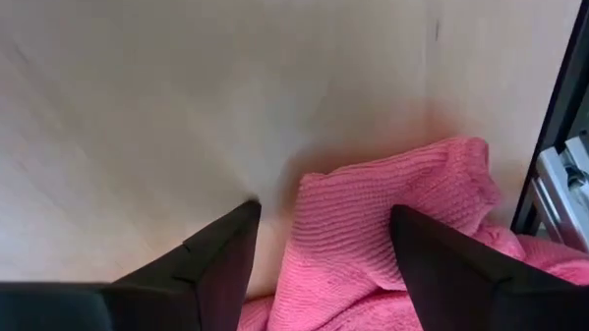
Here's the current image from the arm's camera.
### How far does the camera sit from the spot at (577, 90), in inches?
4.4

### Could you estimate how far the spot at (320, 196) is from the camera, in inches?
3.9

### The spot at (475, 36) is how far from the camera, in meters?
0.084

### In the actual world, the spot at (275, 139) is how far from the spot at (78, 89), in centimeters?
4.7

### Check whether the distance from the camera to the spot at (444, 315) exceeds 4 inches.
Nope.

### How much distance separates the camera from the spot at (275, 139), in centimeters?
8.8

